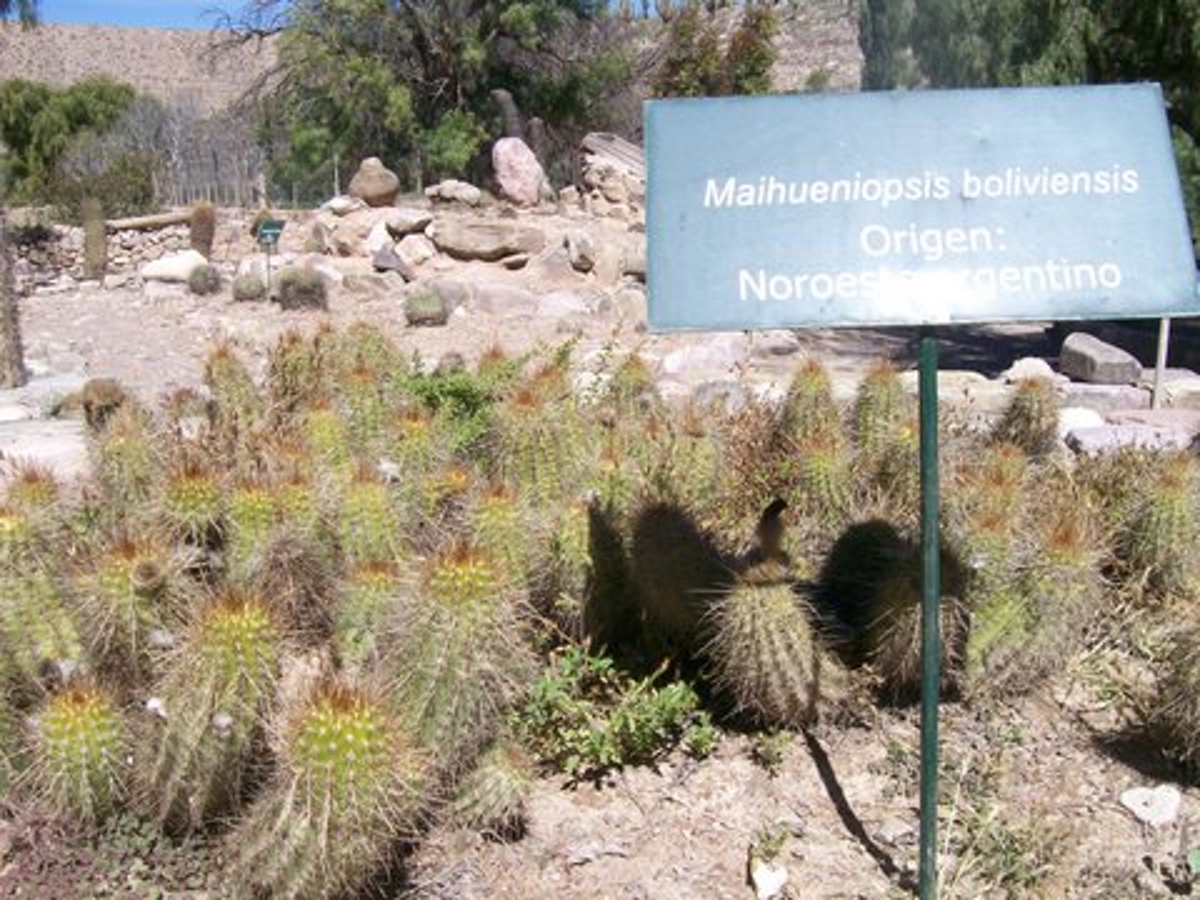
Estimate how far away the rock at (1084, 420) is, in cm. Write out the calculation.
Edge pixels: (1056, 431), (1103, 416)
True size ≈ 26.6 cm
Size in the image = √((1103 - 1056)² + (431 - 416)²) = 49 px
Focal length ≈ 1240 px
Distance from the camera = focal length · true size / size in the image = 1240 · 26.6 / 49 = 673.1 cm
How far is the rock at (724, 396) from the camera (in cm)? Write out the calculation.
Edge pixels: (693, 391), (750, 398)
True size ≈ 32.1 cm
Size in the image = √((750 - 693)² + (398 - 391)²) = 57 px
Distance from the camera = focal length · true size / size in the image = 1240 · 32.1 / 57 = 698.3 cm
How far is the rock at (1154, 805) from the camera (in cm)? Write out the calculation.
Edge pixels: (1119, 799), (1182, 799)
True size ≈ 16.5 cm
Size in the image = 1182 - 1119 = 63 px
Distance from the camera = focal length · true size / size in the image = 1240 · 16.5 / 63 = 324.8 cm
